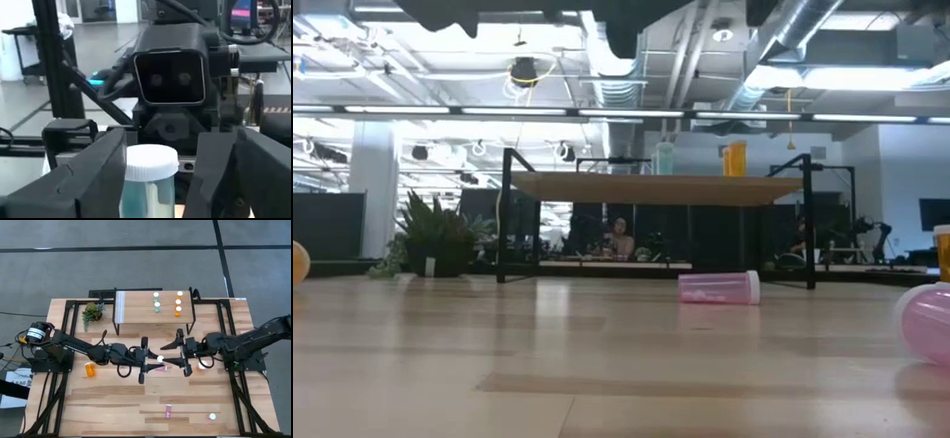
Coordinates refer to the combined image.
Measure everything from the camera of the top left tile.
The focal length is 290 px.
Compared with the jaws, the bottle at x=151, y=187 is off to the left.
